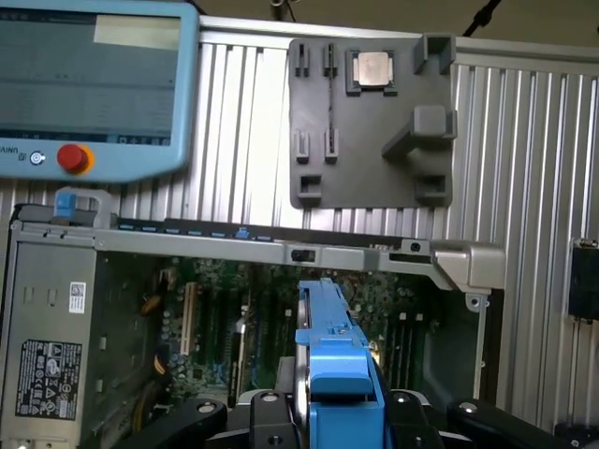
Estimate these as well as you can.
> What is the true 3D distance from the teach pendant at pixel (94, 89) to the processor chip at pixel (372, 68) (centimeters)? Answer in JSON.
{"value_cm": 34.0}
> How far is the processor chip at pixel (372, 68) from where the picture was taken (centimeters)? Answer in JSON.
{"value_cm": 45.5}
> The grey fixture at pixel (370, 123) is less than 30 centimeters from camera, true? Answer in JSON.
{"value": false}
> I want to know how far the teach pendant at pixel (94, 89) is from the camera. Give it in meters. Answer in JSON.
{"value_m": 0.443}
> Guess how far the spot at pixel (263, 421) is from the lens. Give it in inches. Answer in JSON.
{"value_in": 3.5}
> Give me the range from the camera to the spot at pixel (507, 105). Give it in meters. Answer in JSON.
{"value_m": 0.476}
